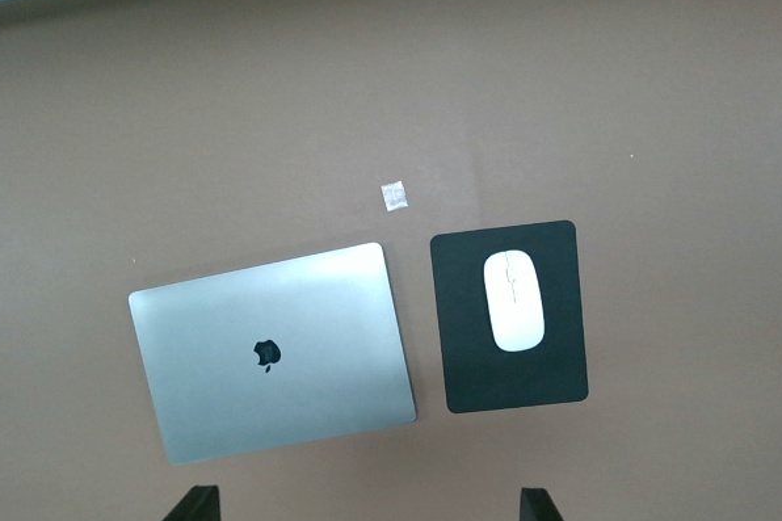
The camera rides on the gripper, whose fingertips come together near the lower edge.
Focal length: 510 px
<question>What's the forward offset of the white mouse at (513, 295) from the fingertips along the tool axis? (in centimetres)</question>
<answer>41.8</answer>
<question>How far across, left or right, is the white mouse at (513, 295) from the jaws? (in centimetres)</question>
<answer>right: 13.5</answer>
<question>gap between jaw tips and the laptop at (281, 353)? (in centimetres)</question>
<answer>44.0</answer>
